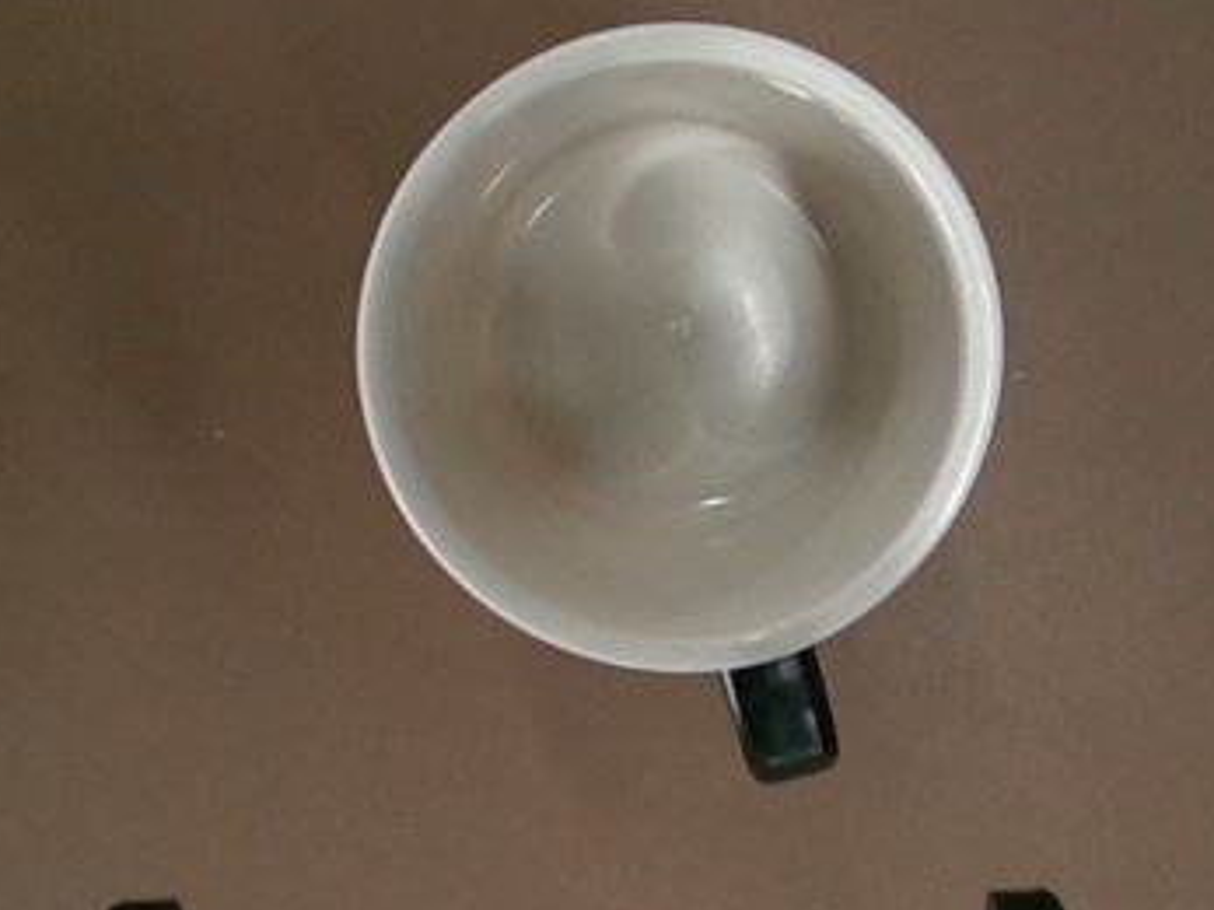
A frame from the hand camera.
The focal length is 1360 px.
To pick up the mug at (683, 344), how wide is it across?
about 9.7 cm
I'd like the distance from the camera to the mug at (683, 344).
about 28.4 cm
